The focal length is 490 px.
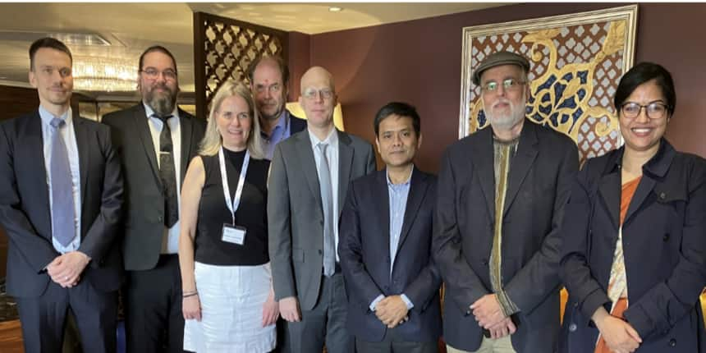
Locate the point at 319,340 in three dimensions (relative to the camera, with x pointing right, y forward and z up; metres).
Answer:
(-0.14, 2.08, -0.70)

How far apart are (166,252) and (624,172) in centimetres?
202

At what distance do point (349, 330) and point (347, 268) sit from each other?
0.27 metres

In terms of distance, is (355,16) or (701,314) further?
(355,16)

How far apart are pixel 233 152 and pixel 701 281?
177 centimetres

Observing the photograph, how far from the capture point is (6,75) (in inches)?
301

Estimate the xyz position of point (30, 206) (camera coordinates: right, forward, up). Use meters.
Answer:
(-1.42, 2.17, -0.13)

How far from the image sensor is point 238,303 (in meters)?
2.10

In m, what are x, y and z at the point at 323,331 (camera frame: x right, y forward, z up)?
(-0.13, 2.08, -0.66)

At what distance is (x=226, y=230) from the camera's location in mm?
2102

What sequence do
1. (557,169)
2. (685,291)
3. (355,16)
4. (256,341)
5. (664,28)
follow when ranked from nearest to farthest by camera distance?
1. (685,291)
2. (557,169)
3. (256,341)
4. (664,28)
5. (355,16)

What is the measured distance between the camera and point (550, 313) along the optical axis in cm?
174

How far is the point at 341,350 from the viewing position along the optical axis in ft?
6.74

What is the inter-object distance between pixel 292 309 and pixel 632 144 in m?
1.40

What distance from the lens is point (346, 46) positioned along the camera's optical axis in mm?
5082

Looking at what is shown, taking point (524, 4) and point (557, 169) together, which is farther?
point (524, 4)

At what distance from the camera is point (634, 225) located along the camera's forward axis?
147 cm

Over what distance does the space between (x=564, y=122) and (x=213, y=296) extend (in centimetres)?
304

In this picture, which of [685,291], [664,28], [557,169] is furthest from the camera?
[664,28]

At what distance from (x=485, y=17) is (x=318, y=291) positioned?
3.15 metres

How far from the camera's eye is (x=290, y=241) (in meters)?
2.07

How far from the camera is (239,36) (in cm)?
459

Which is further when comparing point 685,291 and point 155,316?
point 155,316
